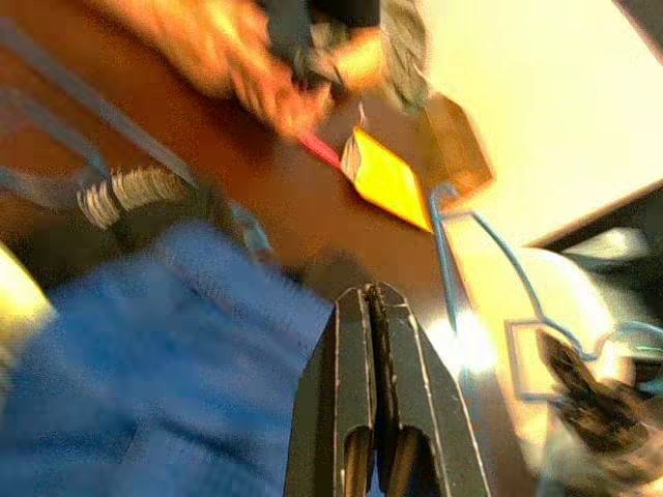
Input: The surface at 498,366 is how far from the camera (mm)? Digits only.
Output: 536
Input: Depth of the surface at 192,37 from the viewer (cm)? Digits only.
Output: 38.3
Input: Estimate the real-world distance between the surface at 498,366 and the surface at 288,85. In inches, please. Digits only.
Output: 16.5
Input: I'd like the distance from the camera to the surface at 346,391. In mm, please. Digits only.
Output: 70
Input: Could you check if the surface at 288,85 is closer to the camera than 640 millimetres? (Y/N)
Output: Y
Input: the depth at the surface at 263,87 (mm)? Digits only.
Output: 385
